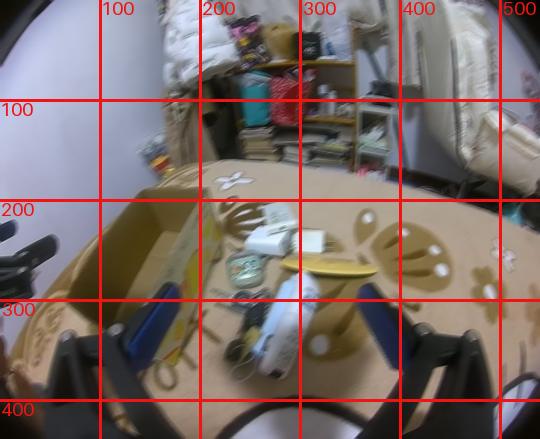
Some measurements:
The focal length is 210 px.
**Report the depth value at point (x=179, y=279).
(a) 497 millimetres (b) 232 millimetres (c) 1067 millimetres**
b

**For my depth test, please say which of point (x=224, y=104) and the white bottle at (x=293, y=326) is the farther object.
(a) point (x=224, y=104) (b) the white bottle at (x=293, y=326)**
a

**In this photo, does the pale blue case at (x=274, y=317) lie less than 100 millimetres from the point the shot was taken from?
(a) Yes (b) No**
b

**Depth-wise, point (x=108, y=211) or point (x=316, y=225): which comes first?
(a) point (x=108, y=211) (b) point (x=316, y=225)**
b

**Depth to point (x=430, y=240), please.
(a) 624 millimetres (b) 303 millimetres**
b

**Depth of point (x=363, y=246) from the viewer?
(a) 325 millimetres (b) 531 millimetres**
a

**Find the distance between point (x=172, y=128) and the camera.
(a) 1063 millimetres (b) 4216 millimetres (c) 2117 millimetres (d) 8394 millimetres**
a

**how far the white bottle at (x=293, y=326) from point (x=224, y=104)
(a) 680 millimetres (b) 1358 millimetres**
b

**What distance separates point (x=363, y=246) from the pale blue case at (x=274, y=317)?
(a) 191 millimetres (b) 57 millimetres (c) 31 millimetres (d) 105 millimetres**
a

